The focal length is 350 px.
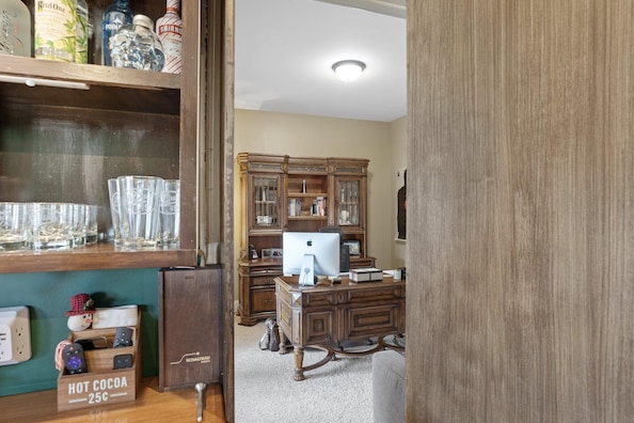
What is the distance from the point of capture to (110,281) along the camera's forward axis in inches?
41.2

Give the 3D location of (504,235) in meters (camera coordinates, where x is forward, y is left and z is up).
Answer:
(0.69, -0.37, -0.05)

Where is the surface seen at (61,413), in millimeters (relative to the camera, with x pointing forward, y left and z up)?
(878, 629, -498)

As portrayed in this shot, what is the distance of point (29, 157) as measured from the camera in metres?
0.98

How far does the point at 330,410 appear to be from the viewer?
2.49m

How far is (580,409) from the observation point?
55 cm

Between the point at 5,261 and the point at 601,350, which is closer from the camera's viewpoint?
the point at 601,350

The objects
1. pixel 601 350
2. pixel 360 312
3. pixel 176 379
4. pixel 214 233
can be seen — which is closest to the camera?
pixel 601 350

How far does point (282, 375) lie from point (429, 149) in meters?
2.69

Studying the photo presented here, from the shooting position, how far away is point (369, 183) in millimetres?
5404

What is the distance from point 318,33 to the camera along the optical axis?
2809 millimetres

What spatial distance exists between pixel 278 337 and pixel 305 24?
9.33ft

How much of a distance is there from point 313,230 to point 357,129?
5.50 ft

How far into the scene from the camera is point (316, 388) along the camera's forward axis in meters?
2.81

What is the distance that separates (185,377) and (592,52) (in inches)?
45.2

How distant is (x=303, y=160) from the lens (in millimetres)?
4673

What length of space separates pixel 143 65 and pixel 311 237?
2.44 meters

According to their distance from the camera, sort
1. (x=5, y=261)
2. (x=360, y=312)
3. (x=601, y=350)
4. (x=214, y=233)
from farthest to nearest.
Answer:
(x=360, y=312), (x=214, y=233), (x=5, y=261), (x=601, y=350)

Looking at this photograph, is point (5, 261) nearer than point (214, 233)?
Yes

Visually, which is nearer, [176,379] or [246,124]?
[176,379]

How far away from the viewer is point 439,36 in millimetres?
894

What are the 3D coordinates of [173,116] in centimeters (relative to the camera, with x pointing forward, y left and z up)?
(109, 44, 29)

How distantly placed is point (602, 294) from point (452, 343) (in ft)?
1.28
